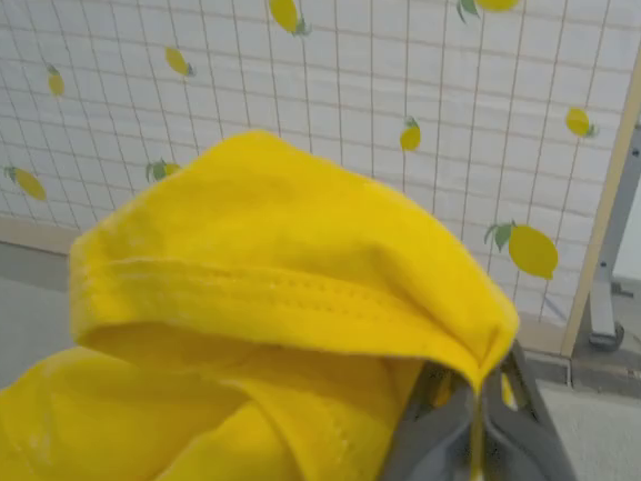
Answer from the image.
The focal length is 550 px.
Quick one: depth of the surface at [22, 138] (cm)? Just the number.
111.9
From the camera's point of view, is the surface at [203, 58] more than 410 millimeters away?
yes
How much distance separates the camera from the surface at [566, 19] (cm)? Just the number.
64.6
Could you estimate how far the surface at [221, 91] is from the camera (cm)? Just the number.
90.3
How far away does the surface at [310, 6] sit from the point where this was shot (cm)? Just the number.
78.1
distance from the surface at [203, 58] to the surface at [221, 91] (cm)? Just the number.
5.1
